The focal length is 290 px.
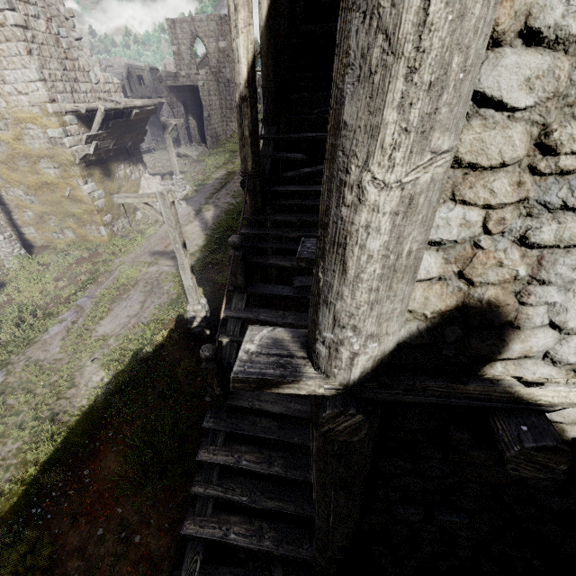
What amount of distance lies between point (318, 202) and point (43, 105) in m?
13.7

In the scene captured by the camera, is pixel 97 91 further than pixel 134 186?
No

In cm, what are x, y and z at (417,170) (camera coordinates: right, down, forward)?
(49, -45, 110)

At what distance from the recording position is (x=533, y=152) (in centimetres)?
114

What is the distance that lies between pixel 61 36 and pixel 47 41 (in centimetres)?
474

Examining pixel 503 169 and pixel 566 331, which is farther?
pixel 566 331

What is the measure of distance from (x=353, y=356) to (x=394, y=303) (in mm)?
392

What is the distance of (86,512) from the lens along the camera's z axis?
5879 millimetres

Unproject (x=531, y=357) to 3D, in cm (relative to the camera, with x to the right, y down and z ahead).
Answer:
(135, 39, 160)

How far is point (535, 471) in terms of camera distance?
62.4 inches

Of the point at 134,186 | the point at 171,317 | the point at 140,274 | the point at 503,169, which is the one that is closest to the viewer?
the point at 503,169

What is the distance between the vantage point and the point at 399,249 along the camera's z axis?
4.18 ft

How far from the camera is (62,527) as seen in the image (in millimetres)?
5691

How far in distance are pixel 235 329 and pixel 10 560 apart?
19.0 feet

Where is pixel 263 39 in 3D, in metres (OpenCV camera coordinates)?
(-0.58, -5.83, 6.75)

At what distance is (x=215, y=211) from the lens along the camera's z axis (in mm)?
17969

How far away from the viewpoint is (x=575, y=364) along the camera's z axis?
5.20 ft

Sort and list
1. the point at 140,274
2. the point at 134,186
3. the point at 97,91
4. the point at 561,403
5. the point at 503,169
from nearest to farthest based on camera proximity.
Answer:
1. the point at 503,169
2. the point at 561,403
3. the point at 140,274
4. the point at 97,91
5. the point at 134,186

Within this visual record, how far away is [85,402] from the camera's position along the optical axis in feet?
25.8

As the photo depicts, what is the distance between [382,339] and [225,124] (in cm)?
3803

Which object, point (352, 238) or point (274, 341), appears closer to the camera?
point (352, 238)

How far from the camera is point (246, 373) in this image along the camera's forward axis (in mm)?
1883

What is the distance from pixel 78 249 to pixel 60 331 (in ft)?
23.2
